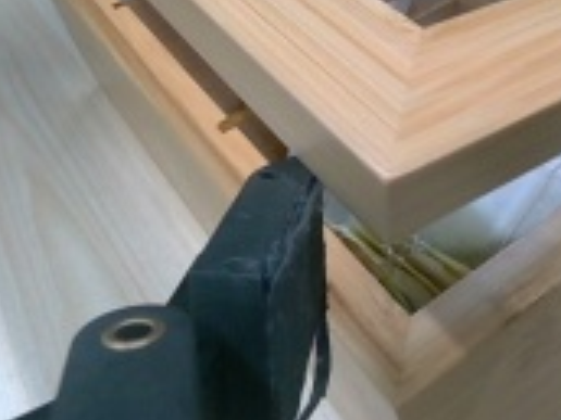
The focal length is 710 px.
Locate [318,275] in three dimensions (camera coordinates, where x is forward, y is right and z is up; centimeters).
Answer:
(8.8, 0.5, -0.8)

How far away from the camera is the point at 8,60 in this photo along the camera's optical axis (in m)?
0.35

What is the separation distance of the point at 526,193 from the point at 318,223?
0.09 m

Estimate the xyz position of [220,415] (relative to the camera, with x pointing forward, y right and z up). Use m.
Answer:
(0.075, -0.006, -0.021)

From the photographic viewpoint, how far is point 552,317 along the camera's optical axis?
0.427 feet

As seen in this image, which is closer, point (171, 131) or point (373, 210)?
point (373, 210)

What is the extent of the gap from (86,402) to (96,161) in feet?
0.77

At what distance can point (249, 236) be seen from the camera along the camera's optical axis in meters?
0.08

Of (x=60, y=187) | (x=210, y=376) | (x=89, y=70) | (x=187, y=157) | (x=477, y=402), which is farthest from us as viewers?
(x=89, y=70)

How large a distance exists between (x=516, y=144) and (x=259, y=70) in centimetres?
3.5

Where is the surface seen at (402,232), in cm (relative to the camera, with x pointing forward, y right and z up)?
(8.3, 1.5, -0.3)

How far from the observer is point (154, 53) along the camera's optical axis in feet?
0.64

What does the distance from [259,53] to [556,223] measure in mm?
68

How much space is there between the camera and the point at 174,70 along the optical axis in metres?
0.19

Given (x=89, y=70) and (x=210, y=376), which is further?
(x=89, y=70)

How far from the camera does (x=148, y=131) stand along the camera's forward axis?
0.775 ft

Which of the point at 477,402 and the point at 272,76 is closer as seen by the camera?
the point at 272,76

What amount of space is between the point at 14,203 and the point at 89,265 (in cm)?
4.9

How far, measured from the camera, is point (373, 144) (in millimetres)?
81

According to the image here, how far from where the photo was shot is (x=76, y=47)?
30.9 cm

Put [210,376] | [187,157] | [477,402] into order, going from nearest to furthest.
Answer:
[210,376] → [477,402] → [187,157]

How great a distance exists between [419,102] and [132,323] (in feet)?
0.14

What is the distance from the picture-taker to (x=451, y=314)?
0.12 m
